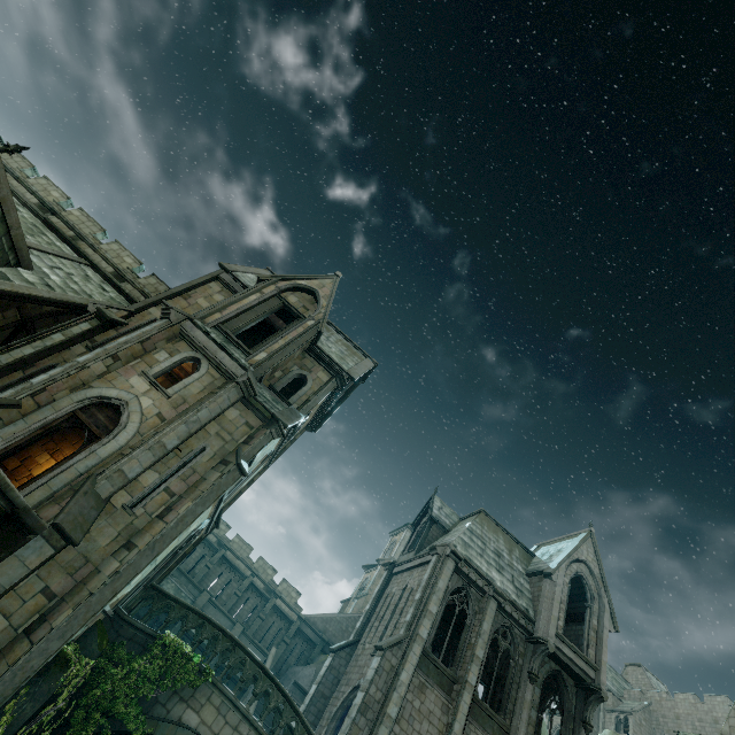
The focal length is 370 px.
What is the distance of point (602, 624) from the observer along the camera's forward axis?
2295 centimetres

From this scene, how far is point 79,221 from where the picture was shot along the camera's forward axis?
68.6ft

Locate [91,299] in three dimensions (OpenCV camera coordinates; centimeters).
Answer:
(-1247, -309, 1659)

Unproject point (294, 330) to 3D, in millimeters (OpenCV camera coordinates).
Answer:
(-3612, -1849, 18203)

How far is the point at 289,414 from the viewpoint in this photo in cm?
1620

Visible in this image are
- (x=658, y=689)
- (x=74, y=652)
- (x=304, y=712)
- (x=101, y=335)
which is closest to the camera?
(x=74, y=652)

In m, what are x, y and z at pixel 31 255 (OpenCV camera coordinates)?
(-14.88, -4.96, 16.28)

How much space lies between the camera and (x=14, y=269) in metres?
14.4

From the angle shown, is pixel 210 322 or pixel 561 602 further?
pixel 561 602

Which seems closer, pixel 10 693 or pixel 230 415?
pixel 10 693

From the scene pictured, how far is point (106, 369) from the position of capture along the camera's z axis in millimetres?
13203

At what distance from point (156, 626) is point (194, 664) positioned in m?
17.9

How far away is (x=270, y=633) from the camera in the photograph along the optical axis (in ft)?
104

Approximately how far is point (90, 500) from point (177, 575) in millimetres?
22887

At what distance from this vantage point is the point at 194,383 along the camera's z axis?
47.5ft

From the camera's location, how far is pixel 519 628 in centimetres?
2167

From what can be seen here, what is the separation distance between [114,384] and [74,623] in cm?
721

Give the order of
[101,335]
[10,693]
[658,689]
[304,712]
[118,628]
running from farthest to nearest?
[658,689]
[304,712]
[101,335]
[118,628]
[10,693]

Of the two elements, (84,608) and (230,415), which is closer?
(84,608)

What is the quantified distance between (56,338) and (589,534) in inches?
1328

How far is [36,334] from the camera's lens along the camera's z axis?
47.0ft

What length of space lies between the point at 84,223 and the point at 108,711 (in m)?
22.7

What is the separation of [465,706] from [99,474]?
64.1ft
